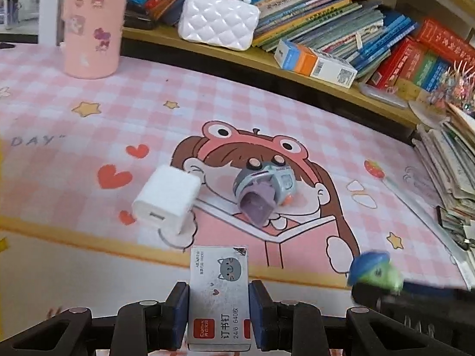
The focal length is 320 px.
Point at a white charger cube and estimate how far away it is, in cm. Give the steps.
Position in the image: (166, 200)
Edges: (153, 226), (179, 169)
Span in the image = √((179 − 153)² + (226 − 169)²) = 63 px
Real span ≈ 5.6 cm
Distance from the camera = focal length × real span / span in the image = 320 × 5.6 / 63 = 28.4 cm
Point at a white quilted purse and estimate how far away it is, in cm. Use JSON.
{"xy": [218, 19], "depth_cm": 45.7}
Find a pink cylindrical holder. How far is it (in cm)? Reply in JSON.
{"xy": [93, 21], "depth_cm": 34.5}
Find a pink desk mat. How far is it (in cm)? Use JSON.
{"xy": [264, 121], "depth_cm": 44.6}
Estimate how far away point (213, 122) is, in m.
0.406
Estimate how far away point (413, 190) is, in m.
0.448
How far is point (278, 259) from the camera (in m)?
0.285
